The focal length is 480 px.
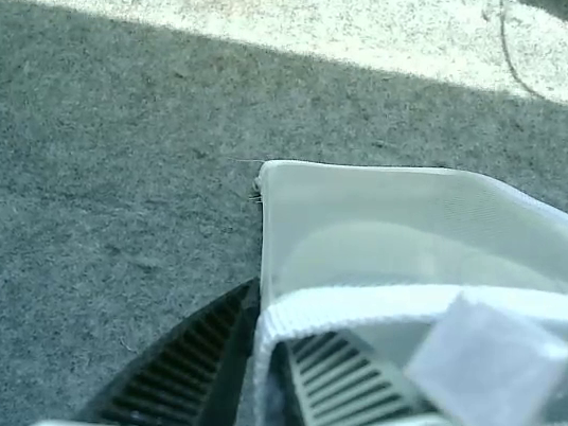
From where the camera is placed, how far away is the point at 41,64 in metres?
0.285

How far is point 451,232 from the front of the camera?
0.894ft

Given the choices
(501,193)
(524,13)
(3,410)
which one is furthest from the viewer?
(524,13)

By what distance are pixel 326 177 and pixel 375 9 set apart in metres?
0.122

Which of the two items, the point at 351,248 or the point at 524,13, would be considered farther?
the point at 524,13

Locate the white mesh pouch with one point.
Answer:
[411, 233]

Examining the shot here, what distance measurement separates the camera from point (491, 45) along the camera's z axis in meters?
0.316

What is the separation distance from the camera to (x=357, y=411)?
0.283 ft

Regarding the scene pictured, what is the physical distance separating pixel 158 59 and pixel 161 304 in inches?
5.79

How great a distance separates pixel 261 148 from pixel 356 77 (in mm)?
76

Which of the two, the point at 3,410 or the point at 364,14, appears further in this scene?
the point at 364,14

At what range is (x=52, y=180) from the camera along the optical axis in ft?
0.894

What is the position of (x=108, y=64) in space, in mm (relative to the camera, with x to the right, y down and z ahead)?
(-106, -90, 289)

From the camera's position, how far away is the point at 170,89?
290 millimetres

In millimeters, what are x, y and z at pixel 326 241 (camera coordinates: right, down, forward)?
(24, 15, 263)

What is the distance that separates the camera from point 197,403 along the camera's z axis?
89mm

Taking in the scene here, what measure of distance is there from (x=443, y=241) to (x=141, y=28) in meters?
0.220

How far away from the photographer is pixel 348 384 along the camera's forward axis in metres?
0.093
